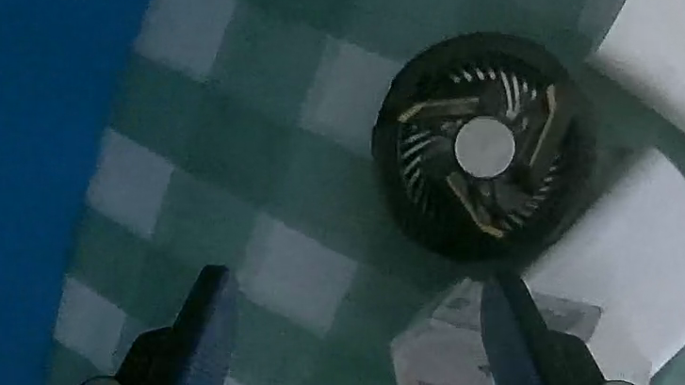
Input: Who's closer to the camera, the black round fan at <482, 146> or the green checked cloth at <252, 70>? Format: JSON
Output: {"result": "black round fan"}
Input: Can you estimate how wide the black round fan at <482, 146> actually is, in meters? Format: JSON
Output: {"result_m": 0.056}
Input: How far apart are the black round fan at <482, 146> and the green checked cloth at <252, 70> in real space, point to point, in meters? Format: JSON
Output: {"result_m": 0.082}
